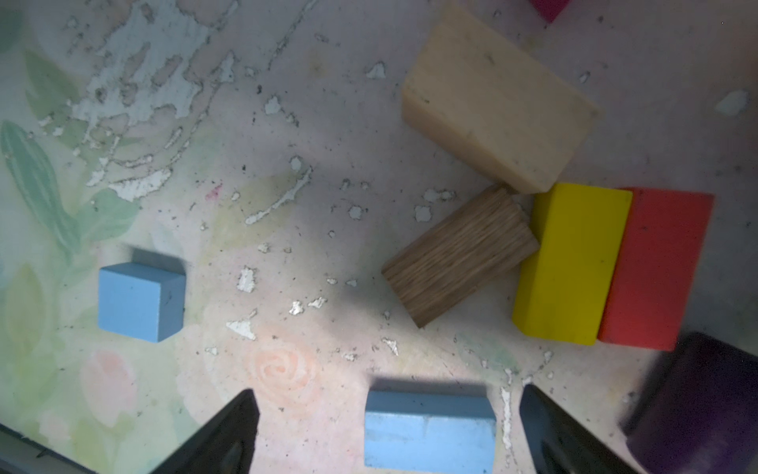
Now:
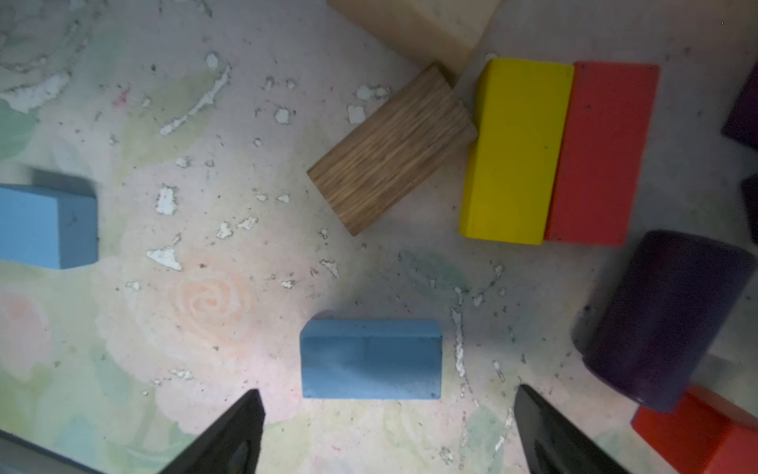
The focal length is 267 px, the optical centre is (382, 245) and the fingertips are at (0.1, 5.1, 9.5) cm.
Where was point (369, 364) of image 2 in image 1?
[428, 441]
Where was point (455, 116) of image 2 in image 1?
[519, 231]
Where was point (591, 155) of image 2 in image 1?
[646, 270]
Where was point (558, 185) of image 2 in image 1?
[612, 295]
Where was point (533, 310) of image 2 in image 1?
[579, 393]
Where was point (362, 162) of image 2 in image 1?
[432, 266]
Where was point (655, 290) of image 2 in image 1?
[703, 396]
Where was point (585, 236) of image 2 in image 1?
[637, 341]
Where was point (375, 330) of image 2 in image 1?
[433, 408]
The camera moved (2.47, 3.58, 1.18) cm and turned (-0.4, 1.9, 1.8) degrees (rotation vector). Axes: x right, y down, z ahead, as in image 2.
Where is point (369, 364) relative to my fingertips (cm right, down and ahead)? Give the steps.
Match in image 1: (428, 441)
Lens distortion: small, but non-square pixels can throw off triangulation
Depth by eye ≈ 11.3 cm
Right of the camera ≈ -0.6 cm
Down from the camera ≈ 4.7 cm
Offset = (right, down, depth) - fingertips = (-0.6, 4.7, 11.3) - (0.1, 5.1, 9.5) = (-0.7, -0.4, 1.8) cm
Between the fingers? no
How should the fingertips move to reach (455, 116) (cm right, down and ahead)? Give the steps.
Match in image 1: (519, 231)
Lens distortion: small
Without the rotation = (519, 231) rotated by (0.4, -1.9, -1.8) degrees = (508, 225)
Parallax in y = 225 - 116 = 109 px
Pixels from centre = 225 - 245 = -20 px
Depth = (focal length * move down - pixels from centre * move ahead) / parallax = (267 * 3.58 - (-20) * 1.18) / 109 = (955.86 - (-23.6)) / 109 = 979.46 / 109 = 9.0 cm
Right of the camera ≈ 2.5 cm
Down from the camera ≈ -4.1 cm
Offset = (right, down, depth) - fingertips = (2.5, -4.1, 9.0) - (0.1, 5.1, 9.5) = (2.4, -9.2, -0.5) cm
Between the fingers? no
